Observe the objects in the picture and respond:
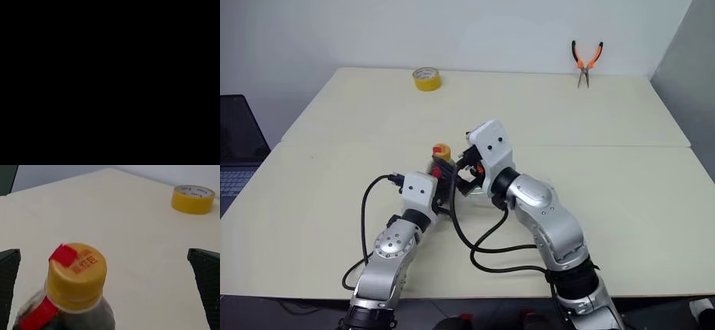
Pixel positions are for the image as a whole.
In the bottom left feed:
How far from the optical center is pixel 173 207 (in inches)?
24.38

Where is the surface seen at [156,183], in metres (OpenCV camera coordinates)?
(0.134, -0.189, 0.760)

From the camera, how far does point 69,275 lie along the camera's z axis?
118mm

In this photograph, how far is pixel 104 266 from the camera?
12.7 cm

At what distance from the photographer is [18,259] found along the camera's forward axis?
0.326 feet

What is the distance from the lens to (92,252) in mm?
131

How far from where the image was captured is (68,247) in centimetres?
13.0

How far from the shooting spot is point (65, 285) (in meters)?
0.118

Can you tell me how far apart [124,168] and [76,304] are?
808 millimetres

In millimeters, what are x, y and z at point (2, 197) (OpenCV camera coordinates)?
(-297, -138, 666)

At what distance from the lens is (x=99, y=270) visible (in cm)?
12.4

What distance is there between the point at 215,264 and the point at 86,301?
0.207 feet

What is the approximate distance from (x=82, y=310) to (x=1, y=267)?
0.203 feet
